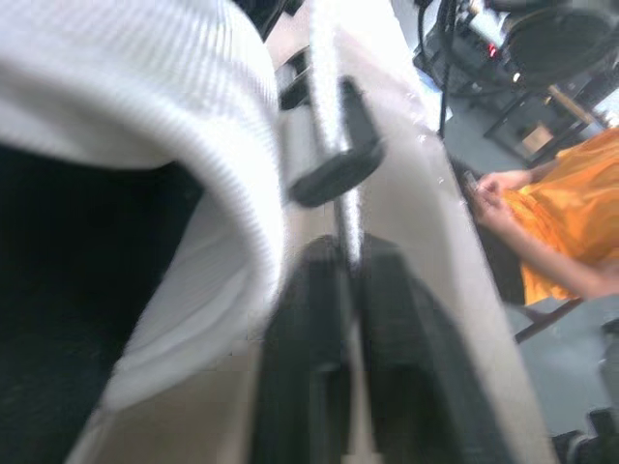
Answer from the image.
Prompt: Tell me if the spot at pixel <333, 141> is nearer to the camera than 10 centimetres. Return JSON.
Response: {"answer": true}

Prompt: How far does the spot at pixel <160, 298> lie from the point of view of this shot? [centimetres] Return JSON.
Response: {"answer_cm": 7.7}

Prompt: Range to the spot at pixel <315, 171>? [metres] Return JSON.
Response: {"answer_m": 0.065}

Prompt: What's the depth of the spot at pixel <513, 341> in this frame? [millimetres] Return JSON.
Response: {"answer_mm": 175}

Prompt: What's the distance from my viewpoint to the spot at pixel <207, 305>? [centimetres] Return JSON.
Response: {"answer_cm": 6.9}

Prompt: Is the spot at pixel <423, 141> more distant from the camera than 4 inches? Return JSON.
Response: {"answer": true}

